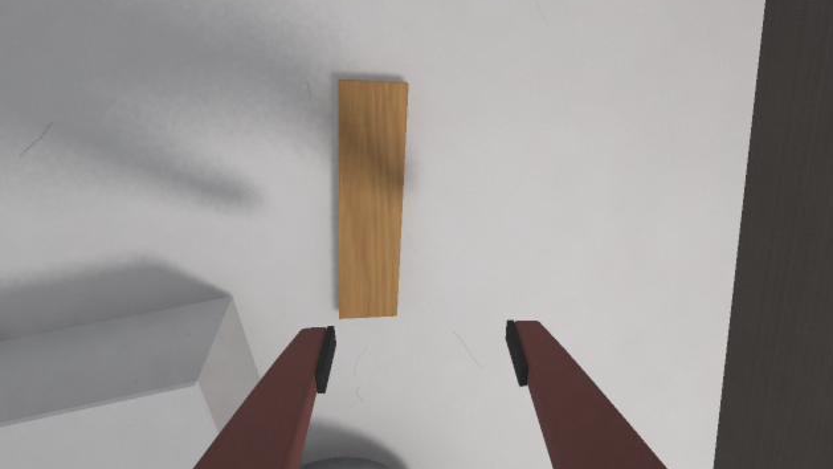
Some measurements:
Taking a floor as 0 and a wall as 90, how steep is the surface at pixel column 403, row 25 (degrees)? 0°.
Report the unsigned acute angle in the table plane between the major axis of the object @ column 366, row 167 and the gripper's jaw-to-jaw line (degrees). 85°.
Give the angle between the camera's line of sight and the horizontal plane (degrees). 63°.
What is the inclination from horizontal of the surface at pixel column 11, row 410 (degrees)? 90°.
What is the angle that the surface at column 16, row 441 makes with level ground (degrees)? 0°.
